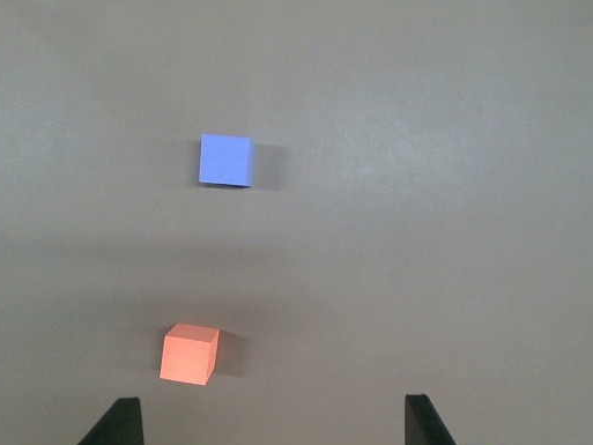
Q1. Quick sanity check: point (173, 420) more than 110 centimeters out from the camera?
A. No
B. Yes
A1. A

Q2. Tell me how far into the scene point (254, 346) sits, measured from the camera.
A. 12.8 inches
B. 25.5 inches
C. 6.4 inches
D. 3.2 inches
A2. B

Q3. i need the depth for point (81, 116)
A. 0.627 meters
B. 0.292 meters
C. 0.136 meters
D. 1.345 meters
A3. A

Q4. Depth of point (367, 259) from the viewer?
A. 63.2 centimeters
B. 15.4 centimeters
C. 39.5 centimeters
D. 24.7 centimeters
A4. A

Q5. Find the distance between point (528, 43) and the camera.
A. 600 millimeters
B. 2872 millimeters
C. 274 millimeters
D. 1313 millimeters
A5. A

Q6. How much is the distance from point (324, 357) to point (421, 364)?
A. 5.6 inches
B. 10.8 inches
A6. A

